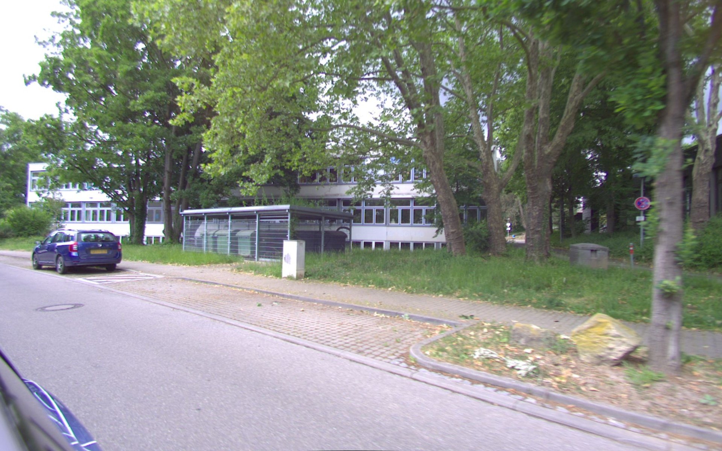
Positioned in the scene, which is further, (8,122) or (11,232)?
(8,122)

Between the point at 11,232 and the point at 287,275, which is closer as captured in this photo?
the point at 287,275

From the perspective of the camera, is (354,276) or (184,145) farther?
(184,145)

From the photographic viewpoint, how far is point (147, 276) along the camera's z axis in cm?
1277

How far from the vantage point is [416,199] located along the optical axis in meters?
30.1

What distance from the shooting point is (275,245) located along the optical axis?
16.5 m

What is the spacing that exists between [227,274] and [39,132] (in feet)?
61.1

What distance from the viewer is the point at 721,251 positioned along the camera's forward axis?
42.3 feet

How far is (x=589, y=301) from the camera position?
733cm

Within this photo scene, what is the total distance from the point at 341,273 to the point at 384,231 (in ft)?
78.9

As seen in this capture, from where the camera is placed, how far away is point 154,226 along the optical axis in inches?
1655

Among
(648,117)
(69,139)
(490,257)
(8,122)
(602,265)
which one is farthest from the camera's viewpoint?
(8,122)

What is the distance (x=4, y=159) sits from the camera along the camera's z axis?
167 ft

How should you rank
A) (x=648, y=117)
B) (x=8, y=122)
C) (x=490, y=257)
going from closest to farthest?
(x=648, y=117)
(x=490, y=257)
(x=8, y=122)

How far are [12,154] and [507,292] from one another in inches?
2592

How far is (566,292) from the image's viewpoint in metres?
8.08

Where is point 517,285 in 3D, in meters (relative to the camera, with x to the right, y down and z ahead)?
(3.87, 1.42, 8.98)

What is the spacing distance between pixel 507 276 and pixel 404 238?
968 inches

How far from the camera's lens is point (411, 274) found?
1088cm

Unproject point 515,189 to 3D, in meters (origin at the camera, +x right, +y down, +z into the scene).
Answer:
(10.03, -2.14, 23.52)

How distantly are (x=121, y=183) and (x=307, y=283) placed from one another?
29.2 m

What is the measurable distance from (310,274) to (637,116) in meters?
9.30

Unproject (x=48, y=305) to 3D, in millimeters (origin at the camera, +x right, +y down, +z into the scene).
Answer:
(-6384, 1647, 7803)
